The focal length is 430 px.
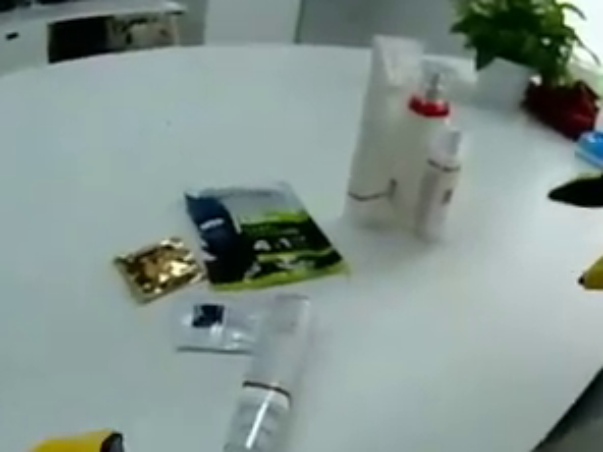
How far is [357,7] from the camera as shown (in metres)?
3.024

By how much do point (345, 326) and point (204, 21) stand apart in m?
2.741

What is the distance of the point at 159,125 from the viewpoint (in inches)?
23.41

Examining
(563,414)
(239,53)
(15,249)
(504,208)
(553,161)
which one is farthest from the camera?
(239,53)

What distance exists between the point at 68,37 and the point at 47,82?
2.376 m

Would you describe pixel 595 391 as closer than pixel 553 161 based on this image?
Yes

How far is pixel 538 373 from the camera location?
283mm

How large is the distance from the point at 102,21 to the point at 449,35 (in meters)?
2.446

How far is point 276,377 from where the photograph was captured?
9.20 inches

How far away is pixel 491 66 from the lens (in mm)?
937

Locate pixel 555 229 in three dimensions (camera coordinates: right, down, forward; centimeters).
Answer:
(32.3, 0.0, 48.5)

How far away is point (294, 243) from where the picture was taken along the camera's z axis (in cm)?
38.7

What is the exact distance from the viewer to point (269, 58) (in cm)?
106.8

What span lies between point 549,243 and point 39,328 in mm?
522

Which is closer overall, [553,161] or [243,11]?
[553,161]

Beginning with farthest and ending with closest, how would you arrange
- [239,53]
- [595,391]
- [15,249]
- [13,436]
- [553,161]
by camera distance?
1. [239,53]
2. [553,161]
3. [15,249]
4. [595,391]
5. [13,436]

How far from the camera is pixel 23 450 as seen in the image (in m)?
0.191

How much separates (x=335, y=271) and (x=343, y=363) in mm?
98

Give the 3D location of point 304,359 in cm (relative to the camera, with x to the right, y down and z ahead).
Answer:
(0.1, 9.0, 28.2)

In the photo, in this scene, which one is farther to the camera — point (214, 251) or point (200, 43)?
point (200, 43)

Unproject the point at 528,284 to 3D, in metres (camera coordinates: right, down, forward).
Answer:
(0.222, 0.056, 0.380)

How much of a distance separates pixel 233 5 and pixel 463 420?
2.905 m

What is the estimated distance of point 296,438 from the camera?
230mm
